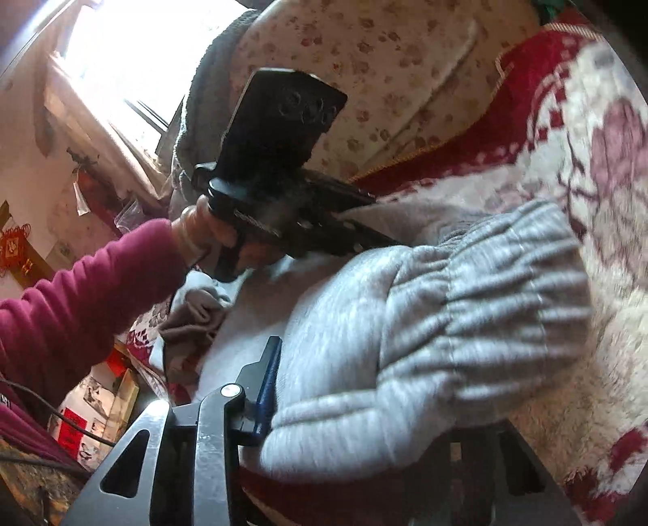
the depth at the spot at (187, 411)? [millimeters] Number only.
71
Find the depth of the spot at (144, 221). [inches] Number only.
41.5
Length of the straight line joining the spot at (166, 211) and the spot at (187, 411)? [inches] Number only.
51.7
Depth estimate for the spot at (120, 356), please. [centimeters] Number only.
128.9
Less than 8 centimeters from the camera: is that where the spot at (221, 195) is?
No.
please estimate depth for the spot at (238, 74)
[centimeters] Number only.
44.1
